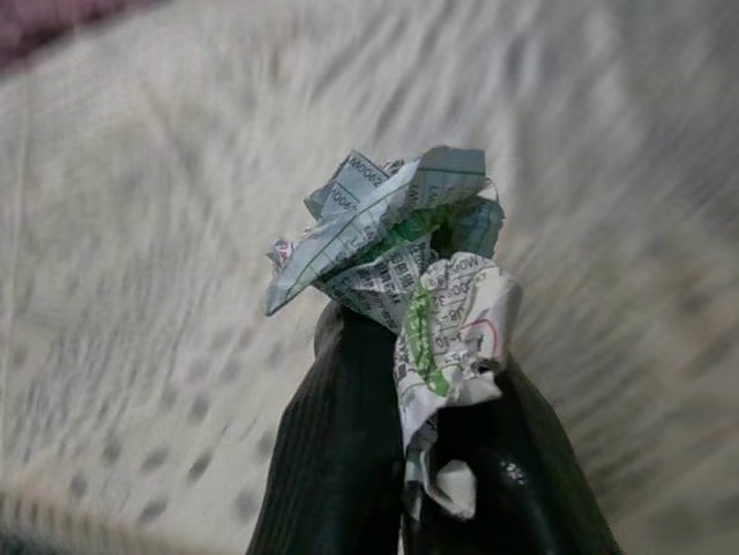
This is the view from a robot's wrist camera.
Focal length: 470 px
Q1. Determine whether point (278, 167) is positioned farther from the camera than point (174, 340). Yes or no?
A1. Yes

Q2. Determine whether point (188, 266) is positioned farther from the camera than point (709, 312). Yes or no?
A2. Yes

Q3. Determine whether point (610, 273) is positioned farther from the camera than point (416, 117). Yes or no?
A3. No

Q4. Estimate the camera's range to point (176, 478). [cm]
A4. Roughly 14.2 cm from the viewpoint.

Q5. how far apart point (188, 266) and point (610, 273)
[cm]
A5. Around 17.8 cm, point to point.

